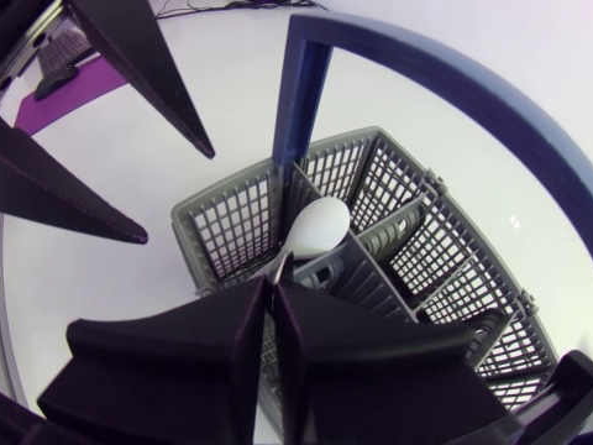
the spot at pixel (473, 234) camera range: 14.8 cm
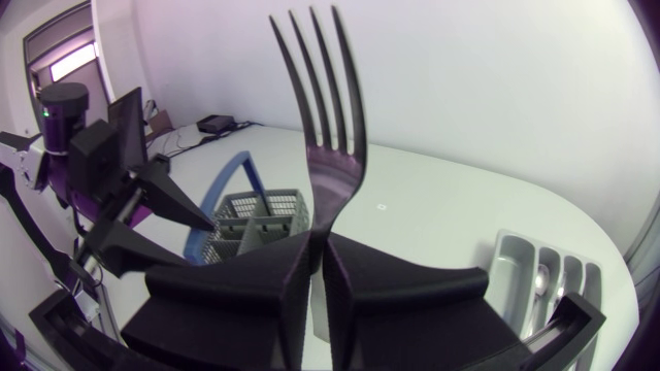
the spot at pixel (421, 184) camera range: 54.6 cm
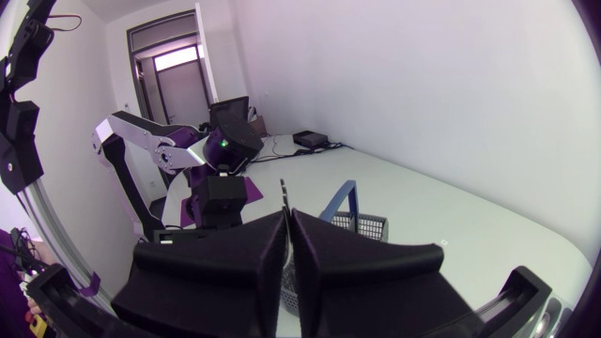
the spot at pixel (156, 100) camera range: 361.4 cm
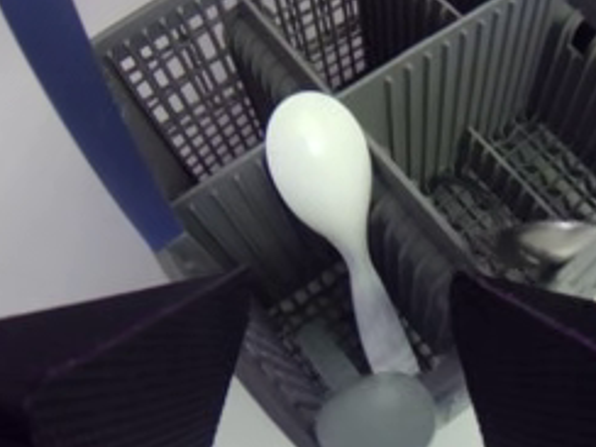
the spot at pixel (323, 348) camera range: 23.4 cm
